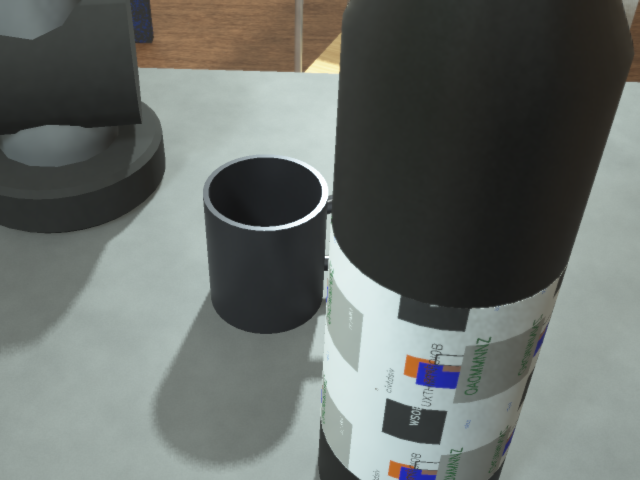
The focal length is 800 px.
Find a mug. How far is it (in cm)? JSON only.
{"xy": [266, 259], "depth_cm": 42.2}
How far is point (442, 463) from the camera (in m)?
0.322
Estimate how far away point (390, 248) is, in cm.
25.7
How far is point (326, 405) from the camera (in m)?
0.348
